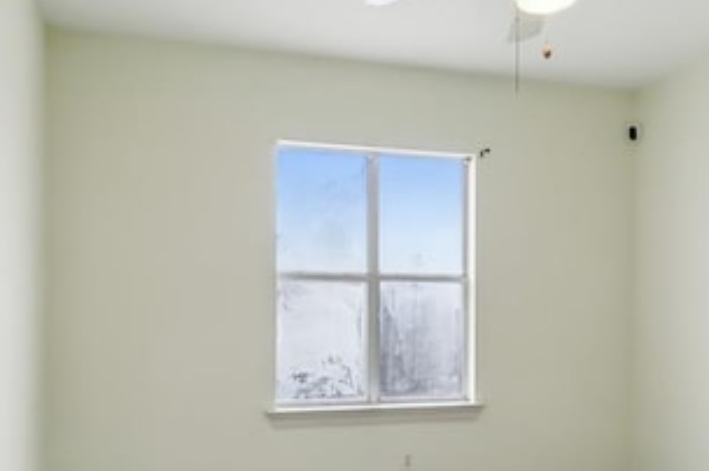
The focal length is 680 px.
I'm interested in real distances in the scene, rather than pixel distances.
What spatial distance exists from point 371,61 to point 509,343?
1.85 meters

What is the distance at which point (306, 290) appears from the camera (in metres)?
3.88

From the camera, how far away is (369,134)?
4.00m

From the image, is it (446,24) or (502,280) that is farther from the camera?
(502,280)

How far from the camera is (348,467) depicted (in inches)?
147

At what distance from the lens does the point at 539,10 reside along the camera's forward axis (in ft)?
7.31

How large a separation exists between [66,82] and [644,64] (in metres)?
3.16

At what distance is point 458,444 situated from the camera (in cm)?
395

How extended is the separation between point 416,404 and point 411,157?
1.47 metres

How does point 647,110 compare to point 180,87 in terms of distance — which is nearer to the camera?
point 180,87

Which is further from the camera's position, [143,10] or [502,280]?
[502,280]

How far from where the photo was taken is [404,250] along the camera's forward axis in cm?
409

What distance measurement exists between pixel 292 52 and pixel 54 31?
121 centimetres

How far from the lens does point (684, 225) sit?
4.05 m

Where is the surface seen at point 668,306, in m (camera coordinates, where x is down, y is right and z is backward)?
(0.44, 1.88, -4.11)

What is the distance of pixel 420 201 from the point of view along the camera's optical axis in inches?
164

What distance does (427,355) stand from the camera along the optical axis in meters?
4.07

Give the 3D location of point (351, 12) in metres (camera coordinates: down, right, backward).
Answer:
(-1.03, -0.02, -3.36)

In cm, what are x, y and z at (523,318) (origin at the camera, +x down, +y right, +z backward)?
(52, 104, -418)

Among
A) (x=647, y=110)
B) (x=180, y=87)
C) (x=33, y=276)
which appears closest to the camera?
(x=33, y=276)

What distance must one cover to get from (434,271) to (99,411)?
80.8 inches

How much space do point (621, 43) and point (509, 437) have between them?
229 cm

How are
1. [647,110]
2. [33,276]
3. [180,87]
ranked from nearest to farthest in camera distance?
[33,276], [180,87], [647,110]
